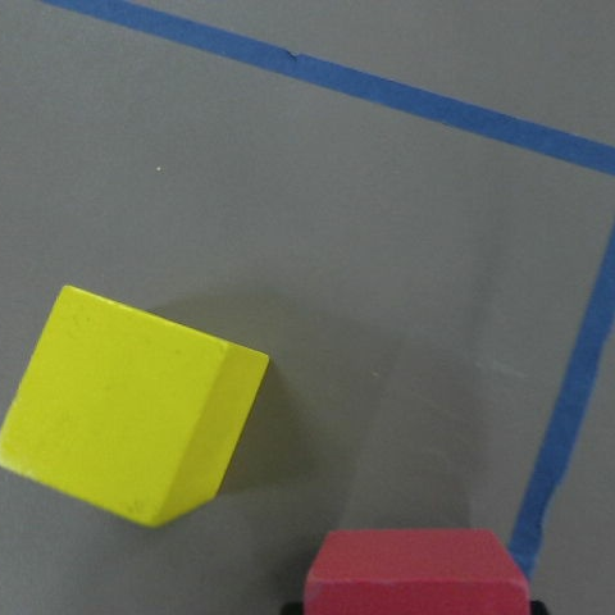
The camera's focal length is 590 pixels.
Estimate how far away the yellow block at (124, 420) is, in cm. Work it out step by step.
Physical size ≈ 4.9 cm
Edge pixels: (91, 502), (166, 321)
Size in pixels = √((166 - 91)² + (502 - 321)²) = 196 px
Depth = focal length × physical size / size in pixels = 590 × 4.9 / 196 = 14.8 cm
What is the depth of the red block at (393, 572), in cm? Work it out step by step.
Physical size ≈ 5.1 cm
Edge pixels: (309, 572), (520, 572)
Size in pixels = 520 - 309 = 211 px
Depth = focal length × physical size / size in pixels = 590 × 5.1 / 211 = 14.3 cm
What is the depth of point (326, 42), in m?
0.218
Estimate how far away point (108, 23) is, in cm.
22.6
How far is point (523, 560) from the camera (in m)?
0.189
